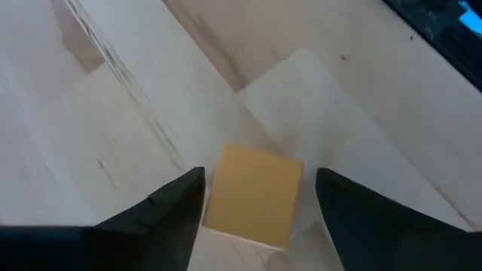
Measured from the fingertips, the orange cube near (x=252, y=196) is 2.4 cm away.
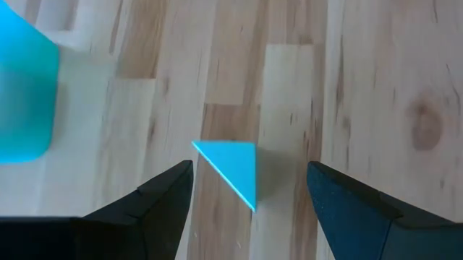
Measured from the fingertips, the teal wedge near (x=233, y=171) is 3.4 cm away.
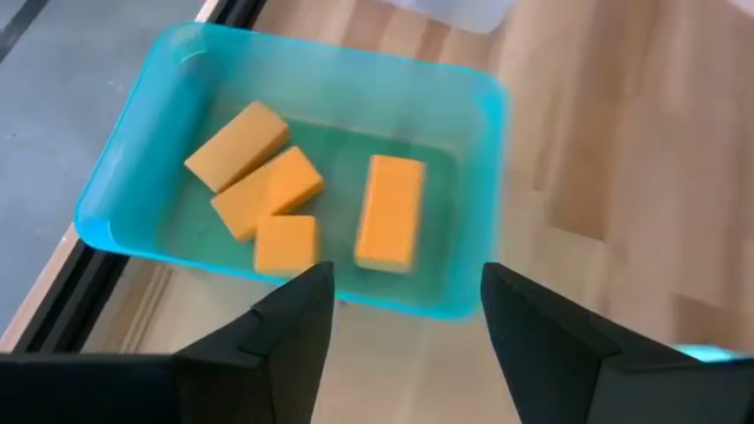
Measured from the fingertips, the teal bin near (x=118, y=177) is 16.0 cm away.
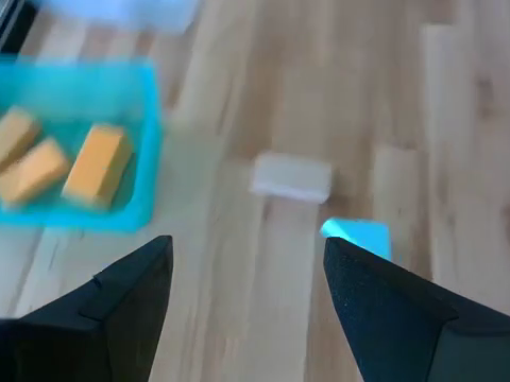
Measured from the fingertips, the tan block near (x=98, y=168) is 19.8 cm away.
